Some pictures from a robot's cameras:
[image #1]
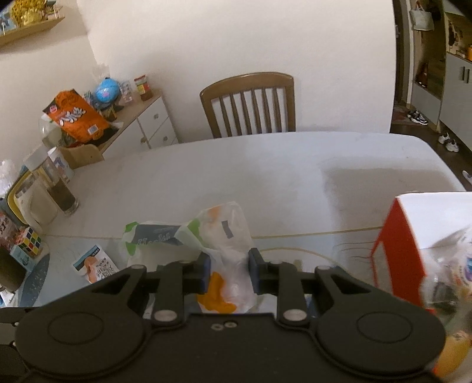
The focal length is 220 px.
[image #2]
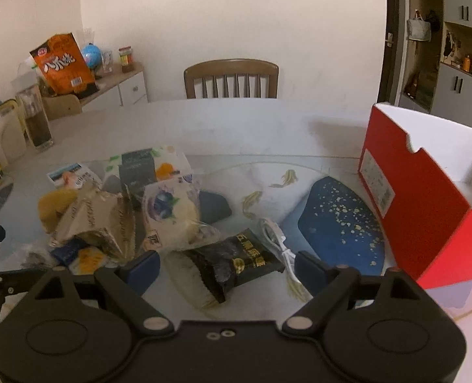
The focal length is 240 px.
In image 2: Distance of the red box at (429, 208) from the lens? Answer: The depth is 16.1 centimetres.
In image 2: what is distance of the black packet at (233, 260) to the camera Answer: Its depth is about 18.8 centimetres.
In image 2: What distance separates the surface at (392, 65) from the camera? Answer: That's 228.1 centimetres.
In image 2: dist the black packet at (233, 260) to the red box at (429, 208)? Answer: Around 17.7 centimetres, point to point.
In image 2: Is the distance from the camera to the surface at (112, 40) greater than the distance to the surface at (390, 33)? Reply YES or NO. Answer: NO
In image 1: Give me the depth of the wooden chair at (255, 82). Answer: The wooden chair at (255, 82) sits about 93.2 centimetres away.
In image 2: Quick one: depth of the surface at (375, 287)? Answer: It's about 7.8 centimetres away.
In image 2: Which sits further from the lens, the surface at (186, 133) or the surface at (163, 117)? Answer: That's the surface at (163, 117).
